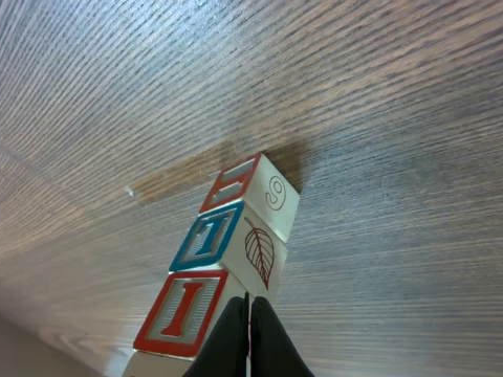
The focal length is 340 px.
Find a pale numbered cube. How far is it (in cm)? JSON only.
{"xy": [197, 292], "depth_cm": 11.4}
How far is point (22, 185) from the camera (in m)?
0.248
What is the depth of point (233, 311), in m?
0.080
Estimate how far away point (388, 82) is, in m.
0.114
